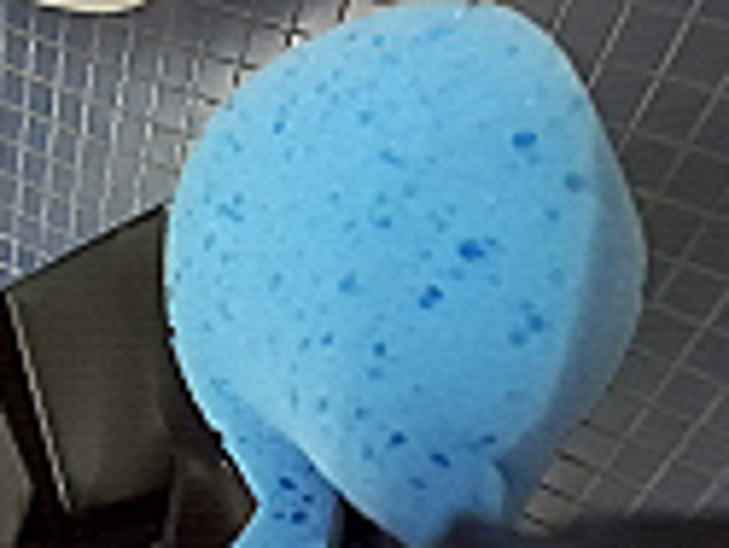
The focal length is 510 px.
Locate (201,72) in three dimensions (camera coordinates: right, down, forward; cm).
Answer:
(-20.0, -24.6, 60.6)

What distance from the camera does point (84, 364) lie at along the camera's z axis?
461mm

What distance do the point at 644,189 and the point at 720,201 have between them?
6.7 centimetres

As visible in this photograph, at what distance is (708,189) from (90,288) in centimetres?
60.3

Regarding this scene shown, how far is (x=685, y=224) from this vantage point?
0.548 meters

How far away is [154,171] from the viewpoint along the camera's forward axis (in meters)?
0.659

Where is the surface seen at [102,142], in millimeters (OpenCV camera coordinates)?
(-360, -181, 664)

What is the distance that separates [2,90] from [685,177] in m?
0.859

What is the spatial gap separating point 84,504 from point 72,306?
200 millimetres

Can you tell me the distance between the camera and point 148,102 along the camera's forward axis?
63.2 centimetres

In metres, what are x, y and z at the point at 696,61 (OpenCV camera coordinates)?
(0.304, -0.197, 0.507)

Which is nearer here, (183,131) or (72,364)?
(72,364)

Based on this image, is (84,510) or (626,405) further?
(626,405)

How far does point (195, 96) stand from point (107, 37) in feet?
0.469

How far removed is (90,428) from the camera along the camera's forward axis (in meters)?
0.464

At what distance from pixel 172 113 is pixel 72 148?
0.568 feet

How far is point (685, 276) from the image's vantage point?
0.563 meters

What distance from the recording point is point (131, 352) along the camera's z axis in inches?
17.31

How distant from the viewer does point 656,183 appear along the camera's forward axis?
542mm

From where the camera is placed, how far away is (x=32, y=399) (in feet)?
1.585

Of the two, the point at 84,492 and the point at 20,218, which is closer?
the point at 84,492
